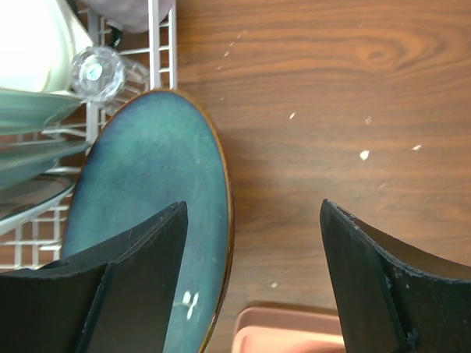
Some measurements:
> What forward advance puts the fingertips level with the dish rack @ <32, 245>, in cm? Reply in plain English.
The dish rack @ <32, 245> lies ahead of the gripper tips, along the gripper axis, by 8.2 cm.
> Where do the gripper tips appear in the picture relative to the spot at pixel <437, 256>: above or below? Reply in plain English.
In the picture, the gripper tips are above the spot at pixel <437, 256>.
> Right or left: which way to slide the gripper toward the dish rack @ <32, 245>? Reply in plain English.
The side of the gripper that the dish rack @ <32, 245> is on is the left.
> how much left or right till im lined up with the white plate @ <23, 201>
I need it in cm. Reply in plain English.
For the fingers to line up with the white plate @ <23, 201>, the hand should shift 18.6 cm left.
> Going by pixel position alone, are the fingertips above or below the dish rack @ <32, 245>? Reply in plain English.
In the frame, the fingertips are above the dish rack @ <32, 245>.
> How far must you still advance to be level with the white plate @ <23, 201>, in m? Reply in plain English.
In the pointing direction, the distance still to close between the jaws and the white plate @ <23, 201> is 0.055 m.
